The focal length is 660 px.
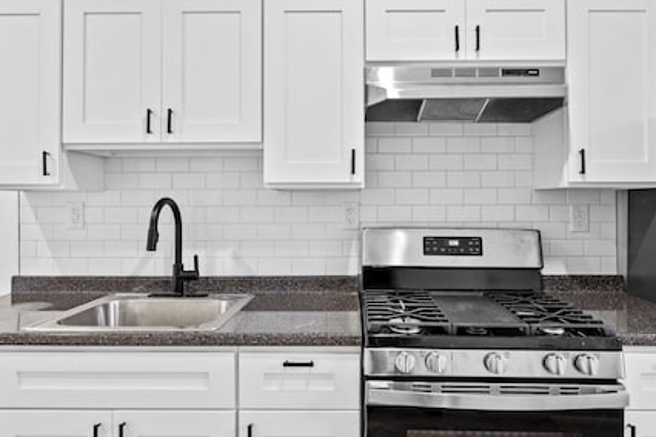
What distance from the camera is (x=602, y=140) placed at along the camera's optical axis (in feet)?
8.05

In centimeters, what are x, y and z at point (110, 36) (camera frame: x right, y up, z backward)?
(-84, 70, -254)

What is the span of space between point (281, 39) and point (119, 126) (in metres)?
0.71

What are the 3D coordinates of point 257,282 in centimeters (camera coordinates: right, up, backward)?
(-31, -28, -291)

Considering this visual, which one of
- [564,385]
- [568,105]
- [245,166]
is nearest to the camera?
[564,385]

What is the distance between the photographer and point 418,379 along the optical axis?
2023 mm

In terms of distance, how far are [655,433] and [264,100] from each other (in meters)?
1.77

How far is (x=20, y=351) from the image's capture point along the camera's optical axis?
2.13 metres

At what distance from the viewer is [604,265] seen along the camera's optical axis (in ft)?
9.45

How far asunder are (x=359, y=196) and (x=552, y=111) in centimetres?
88

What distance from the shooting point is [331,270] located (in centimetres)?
292

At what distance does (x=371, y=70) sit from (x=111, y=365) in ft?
4.57

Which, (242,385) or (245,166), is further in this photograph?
(245,166)

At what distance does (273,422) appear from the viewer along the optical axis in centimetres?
209

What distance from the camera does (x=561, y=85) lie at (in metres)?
2.44

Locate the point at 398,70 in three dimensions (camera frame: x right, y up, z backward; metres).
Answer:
(0.26, 0.56, -2.44)

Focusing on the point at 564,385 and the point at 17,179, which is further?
the point at 17,179

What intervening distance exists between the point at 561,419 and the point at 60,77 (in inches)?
84.5

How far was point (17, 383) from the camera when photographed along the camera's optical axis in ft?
6.99

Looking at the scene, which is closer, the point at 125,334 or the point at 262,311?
the point at 125,334

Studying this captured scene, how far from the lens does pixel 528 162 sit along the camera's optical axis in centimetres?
287

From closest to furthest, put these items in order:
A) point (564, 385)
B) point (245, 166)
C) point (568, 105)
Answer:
point (564, 385), point (568, 105), point (245, 166)

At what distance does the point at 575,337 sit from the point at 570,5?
1267 mm
